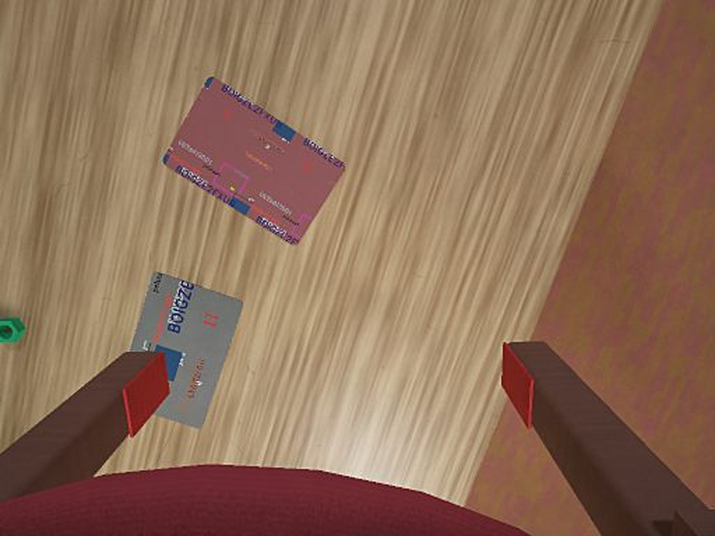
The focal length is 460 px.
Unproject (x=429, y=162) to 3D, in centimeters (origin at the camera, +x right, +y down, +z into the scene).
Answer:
(4.0, -5.8, 25.3)

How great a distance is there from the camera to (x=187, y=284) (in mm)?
263

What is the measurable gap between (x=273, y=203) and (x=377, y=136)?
68mm

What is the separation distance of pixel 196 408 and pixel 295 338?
0.075 meters

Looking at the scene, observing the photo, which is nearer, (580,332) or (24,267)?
(24,267)

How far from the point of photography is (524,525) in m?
1.009

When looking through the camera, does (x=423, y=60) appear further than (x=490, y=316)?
No

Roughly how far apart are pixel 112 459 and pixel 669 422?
42.44 inches

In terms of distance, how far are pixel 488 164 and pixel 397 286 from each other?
0.279ft

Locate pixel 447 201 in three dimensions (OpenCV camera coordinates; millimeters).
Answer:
(50, -37, 257)

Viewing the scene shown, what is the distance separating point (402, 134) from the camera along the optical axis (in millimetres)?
250

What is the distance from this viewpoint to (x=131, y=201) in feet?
0.834

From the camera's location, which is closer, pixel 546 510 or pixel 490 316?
pixel 490 316

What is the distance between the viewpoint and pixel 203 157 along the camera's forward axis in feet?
0.818

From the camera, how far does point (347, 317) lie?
0.269 metres

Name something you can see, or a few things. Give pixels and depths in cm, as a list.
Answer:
- card [187,342]: 27.0 cm
- nut [16,330]: 26.0 cm

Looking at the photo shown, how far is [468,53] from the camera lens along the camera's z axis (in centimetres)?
24.2

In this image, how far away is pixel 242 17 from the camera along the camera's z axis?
0.237m
